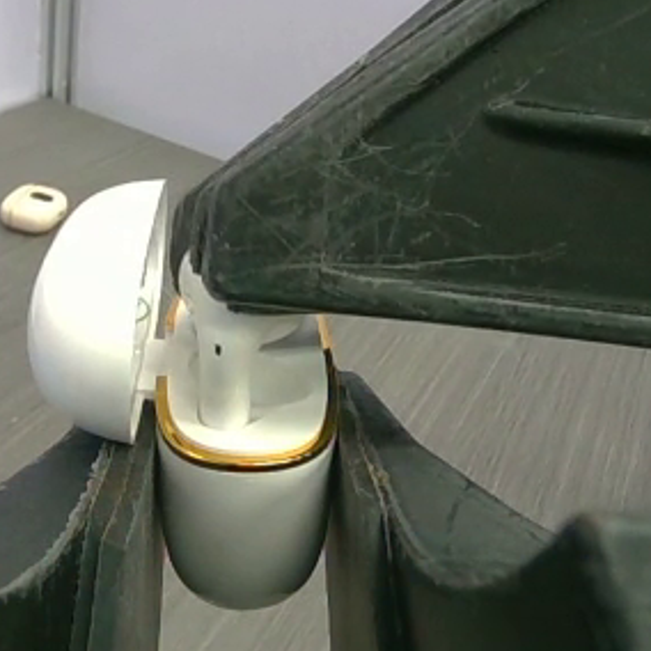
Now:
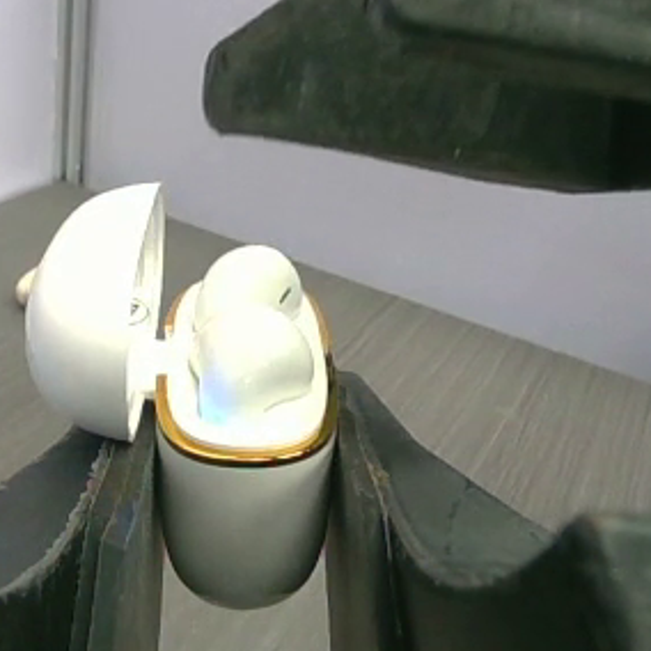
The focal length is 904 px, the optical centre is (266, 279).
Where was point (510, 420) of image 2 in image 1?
[507, 352]
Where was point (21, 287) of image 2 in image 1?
[6, 207]
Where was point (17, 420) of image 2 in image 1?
[1, 344]
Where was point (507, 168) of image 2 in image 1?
moved
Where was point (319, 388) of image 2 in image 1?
moved
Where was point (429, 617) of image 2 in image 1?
on the gripper
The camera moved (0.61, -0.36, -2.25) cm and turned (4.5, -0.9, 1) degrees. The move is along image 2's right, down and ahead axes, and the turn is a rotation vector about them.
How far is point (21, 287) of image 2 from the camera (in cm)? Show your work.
Same point in image 1: (6, 207)
Lens distortion: small
Without the rotation = (6, 207) rotated by (-4.5, 0.9, -1) degrees = (21, 283)
Disparity in y = 283 − 287 = -4 px, too small to triangulate
Depth ≈ 73.3 cm
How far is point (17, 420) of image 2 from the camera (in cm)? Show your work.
Same point in image 1: (1, 344)
Lens distortion: small
Without the rotation = (1, 344) rotated by (-4.5, 0.9, -1) degrees = (16, 420)
Disparity in x = 16 − 17 = -1 px, too small to triangulate
Depth ≈ 59.7 cm
